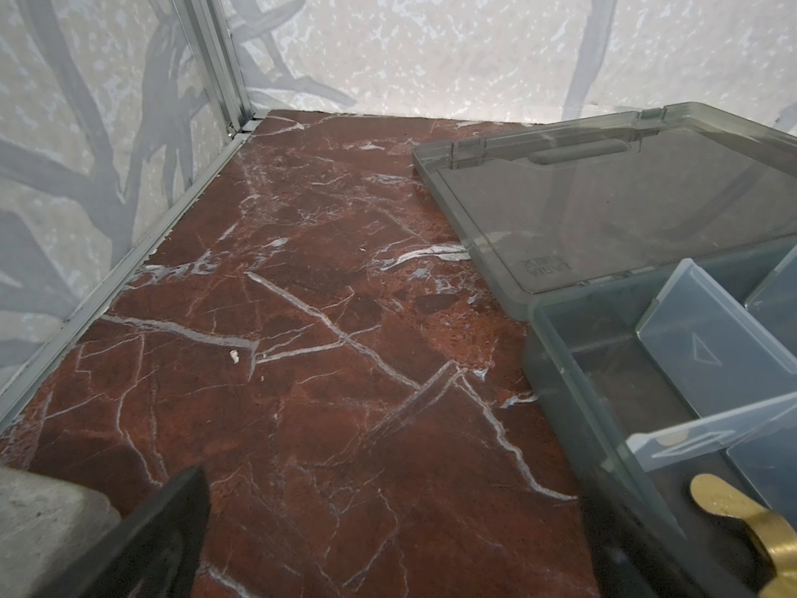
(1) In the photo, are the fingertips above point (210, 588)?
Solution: Yes
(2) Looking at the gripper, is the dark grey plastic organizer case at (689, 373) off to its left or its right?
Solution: Right
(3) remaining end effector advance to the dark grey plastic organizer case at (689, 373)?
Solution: 3.0in
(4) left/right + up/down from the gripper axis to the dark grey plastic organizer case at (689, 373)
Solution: 5.6in to the right, 1.2in down
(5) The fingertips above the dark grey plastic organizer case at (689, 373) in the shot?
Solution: No
